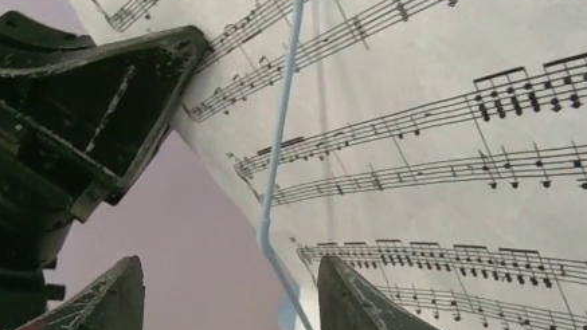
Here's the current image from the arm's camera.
Q: Looking at the image, does the paper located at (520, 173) sit to the right of the end effector?
A: yes
Q: Give me the range from the camera to the paper. Measure in cm.
A: 16 cm
